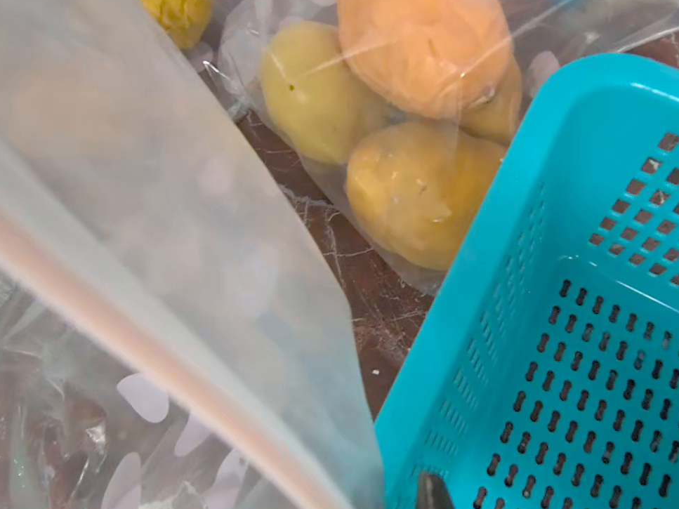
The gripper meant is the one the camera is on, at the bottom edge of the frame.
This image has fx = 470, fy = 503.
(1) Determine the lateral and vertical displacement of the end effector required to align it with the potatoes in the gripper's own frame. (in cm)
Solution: left by 3.7 centimetres and up by 4.0 centimetres
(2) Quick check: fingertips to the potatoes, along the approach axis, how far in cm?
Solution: approximately 15.2 centimetres
